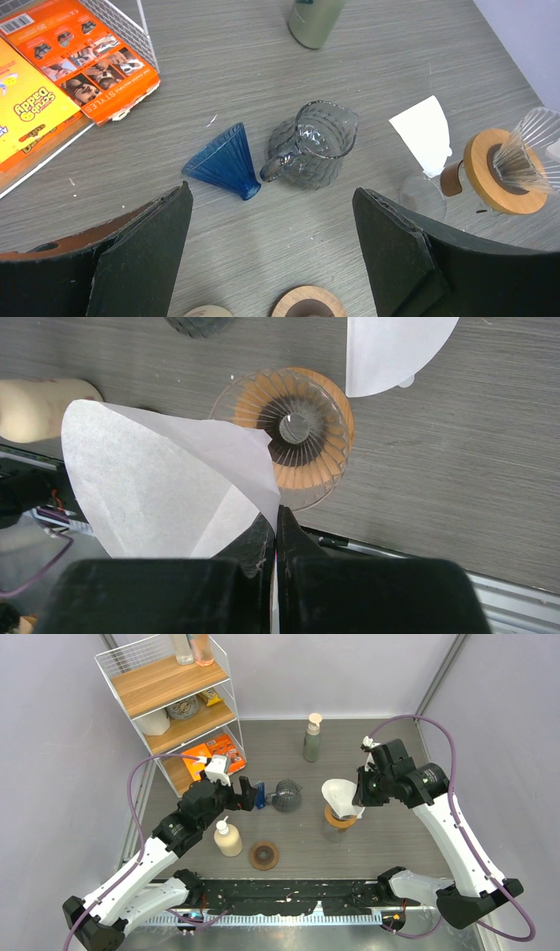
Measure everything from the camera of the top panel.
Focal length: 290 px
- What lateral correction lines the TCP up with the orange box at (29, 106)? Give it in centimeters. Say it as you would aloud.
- Left twenty-seven centimetres.
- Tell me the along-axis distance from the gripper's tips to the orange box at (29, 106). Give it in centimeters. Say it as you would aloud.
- Sixteen centimetres.
